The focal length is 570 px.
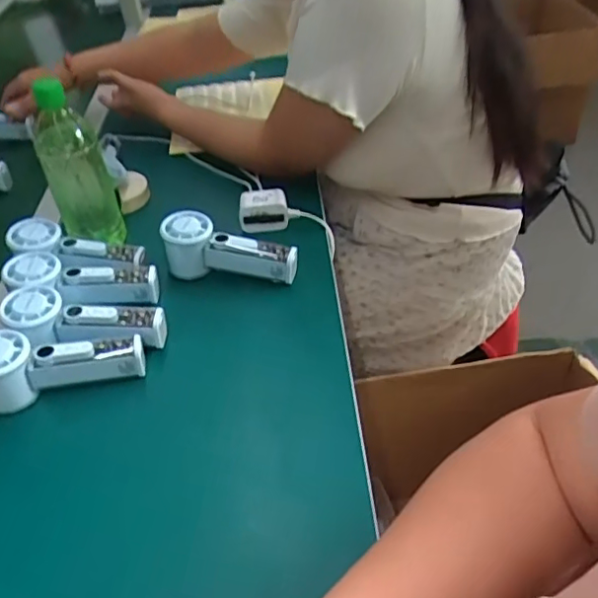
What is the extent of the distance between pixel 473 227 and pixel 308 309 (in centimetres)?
32.1

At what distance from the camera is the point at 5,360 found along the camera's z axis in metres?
0.498

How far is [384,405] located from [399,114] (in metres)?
0.495

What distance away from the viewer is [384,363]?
1.045 meters

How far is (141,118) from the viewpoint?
0.933 meters

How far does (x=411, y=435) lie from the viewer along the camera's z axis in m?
1.060

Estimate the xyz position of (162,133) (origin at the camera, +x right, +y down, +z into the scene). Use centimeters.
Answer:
(-21.3, -25.8, 89.6)

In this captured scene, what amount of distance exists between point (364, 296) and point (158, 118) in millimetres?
442

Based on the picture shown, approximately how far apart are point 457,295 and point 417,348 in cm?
14.7

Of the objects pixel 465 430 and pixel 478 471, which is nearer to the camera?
pixel 478 471

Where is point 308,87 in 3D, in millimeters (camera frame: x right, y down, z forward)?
(10, -220, 597)

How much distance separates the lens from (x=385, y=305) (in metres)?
0.910

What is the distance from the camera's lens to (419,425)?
1042mm

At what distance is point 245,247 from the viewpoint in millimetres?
629

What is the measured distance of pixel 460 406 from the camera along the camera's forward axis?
1005 millimetres

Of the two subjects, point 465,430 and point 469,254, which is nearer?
point 469,254

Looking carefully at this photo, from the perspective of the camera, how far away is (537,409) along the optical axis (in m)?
0.372

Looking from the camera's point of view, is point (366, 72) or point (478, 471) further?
point (366, 72)

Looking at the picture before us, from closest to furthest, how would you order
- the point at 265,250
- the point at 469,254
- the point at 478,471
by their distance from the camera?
1. the point at 478,471
2. the point at 265,250
3. the point at 469,254

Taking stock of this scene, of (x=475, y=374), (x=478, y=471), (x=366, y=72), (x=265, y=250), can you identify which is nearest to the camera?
(x=478, y=471)

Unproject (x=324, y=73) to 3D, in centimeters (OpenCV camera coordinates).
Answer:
(2.4, -21.4, 54.4)

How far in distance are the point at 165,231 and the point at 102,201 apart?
0.094m

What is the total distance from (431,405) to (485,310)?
188 millimetres
